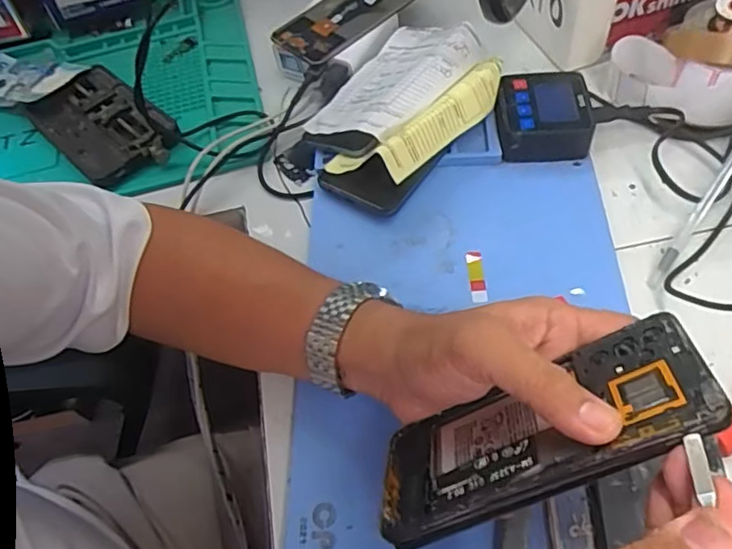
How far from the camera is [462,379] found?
27.5 centimetres

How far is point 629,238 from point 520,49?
0.765ft

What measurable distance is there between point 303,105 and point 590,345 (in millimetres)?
350

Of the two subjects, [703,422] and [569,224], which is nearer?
[703,422]

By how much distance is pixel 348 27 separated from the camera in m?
0.55

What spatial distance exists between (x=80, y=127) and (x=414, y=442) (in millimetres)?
438

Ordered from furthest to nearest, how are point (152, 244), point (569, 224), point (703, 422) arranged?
point (569, 224), point (152, 244), point (703, 422)

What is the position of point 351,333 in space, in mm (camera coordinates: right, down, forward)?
(-8, 32, 332)

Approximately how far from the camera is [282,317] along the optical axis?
1.167 feet

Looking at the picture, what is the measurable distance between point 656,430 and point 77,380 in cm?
49.8

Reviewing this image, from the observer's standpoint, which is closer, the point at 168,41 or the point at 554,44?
the point at 554,44

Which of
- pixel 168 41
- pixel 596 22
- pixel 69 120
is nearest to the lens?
pixel 596 22

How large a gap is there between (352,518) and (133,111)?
41.2 cm

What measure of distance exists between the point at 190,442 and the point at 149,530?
0.10 metres

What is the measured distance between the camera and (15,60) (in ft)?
2.13

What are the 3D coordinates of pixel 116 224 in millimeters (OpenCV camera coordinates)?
(-165, -33, 396)

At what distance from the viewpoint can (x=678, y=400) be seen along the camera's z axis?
23.9 centimetres

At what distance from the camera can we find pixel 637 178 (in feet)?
1.52

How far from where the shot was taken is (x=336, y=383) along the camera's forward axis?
35.4 cm

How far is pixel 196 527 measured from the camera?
0.53 metres

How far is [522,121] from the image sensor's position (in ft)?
1.52

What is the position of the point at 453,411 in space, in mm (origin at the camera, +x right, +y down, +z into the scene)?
(47, 74, 323)

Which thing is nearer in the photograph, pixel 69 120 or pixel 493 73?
pixel 493 73
